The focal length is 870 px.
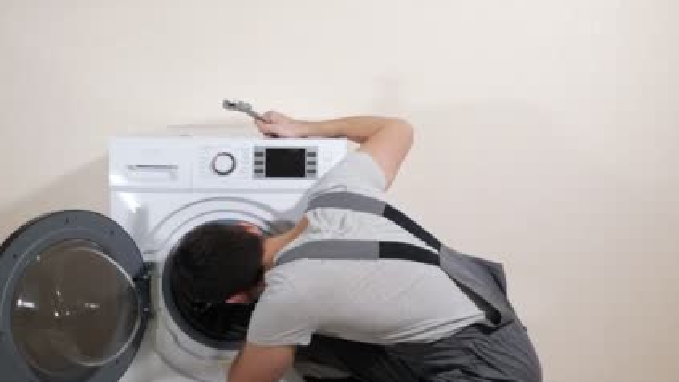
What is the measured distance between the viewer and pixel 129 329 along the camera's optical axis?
7.18ft

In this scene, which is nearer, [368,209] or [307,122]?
[368,209]

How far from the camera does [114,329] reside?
7.12 feet

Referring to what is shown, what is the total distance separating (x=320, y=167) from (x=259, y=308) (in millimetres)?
578

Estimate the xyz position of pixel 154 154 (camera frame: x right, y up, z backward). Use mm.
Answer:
(-471, 92, -2246)

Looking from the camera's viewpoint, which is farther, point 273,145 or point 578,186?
point 578,186

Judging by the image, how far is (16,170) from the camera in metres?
2.94

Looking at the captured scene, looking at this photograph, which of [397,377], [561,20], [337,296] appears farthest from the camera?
[561,20]

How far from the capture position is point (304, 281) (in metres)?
1.73

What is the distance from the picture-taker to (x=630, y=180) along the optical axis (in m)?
2.82

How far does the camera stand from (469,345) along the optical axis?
1885mm

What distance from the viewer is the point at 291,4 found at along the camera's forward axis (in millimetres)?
2853

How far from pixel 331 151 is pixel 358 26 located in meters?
0.75

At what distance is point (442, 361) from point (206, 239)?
1.89 feet

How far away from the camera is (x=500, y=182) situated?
9.33 ft

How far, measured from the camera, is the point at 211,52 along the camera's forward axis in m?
2.88

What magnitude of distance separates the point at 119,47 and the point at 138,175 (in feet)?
2.63

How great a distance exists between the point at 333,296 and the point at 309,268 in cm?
7

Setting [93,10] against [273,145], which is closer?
[273,145]

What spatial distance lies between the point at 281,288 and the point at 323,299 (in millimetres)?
88

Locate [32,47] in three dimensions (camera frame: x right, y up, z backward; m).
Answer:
(-1.01, 0.47, -2.92)

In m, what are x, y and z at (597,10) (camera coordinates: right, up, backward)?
(0.83, 0.58, -2.79)

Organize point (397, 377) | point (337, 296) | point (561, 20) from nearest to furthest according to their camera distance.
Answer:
point (337, 296) < point (397, 377) < point (561, 20)
